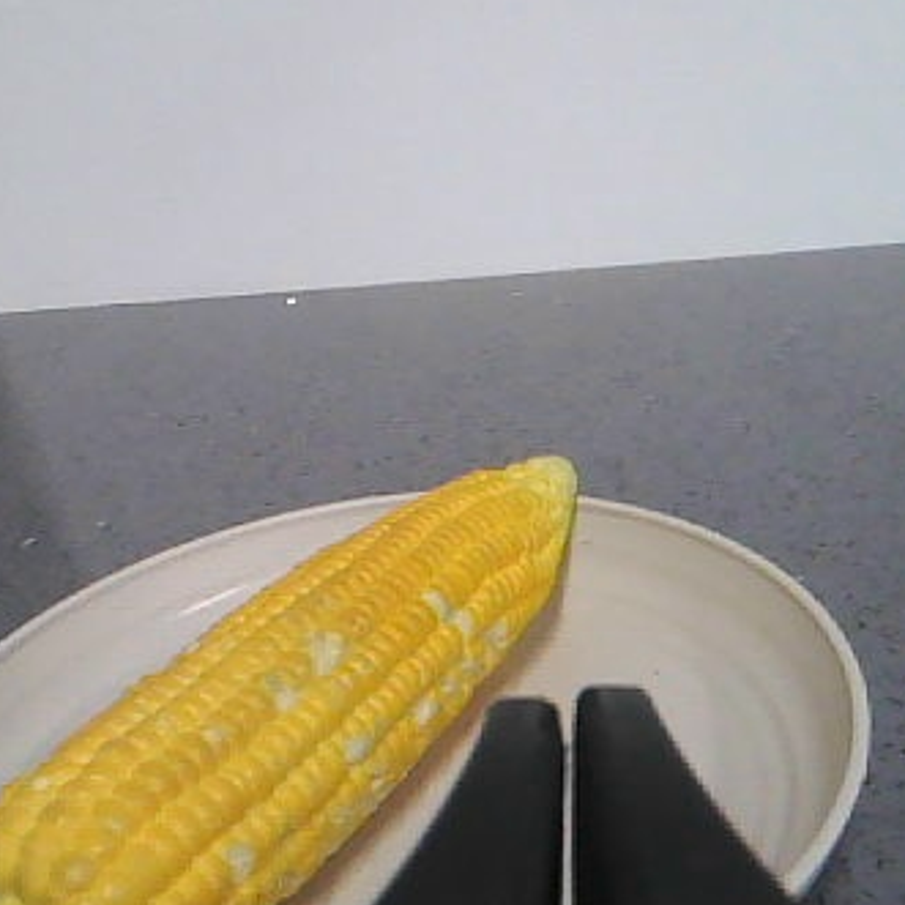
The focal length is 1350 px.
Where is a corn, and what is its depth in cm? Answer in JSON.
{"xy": [116, 876], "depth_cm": 21.8}
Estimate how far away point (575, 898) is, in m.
0.111
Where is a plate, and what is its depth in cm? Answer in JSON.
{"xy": [676, 611], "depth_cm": 32.2}
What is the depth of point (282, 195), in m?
0.654
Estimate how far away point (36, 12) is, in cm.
61.6
